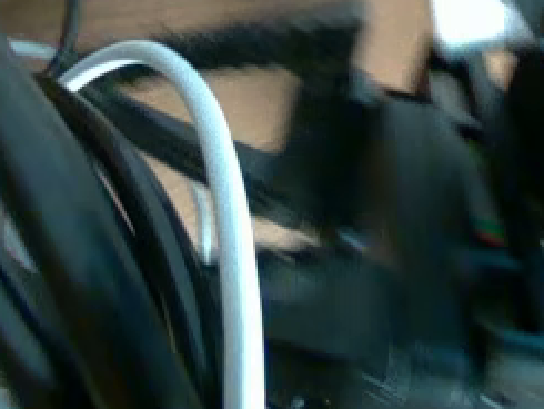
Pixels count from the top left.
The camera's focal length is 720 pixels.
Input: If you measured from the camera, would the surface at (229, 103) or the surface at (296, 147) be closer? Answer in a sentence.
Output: Pretty sure it's the surface at (296, 147).
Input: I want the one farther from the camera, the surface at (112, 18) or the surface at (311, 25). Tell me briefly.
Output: The surface at (112, 18), by depth.
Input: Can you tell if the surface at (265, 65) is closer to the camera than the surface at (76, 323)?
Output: No.
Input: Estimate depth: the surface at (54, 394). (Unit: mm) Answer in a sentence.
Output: Its depth is about 72 mm.
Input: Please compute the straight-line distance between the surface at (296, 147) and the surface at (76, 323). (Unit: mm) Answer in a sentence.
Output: They're about 111 mm apart.
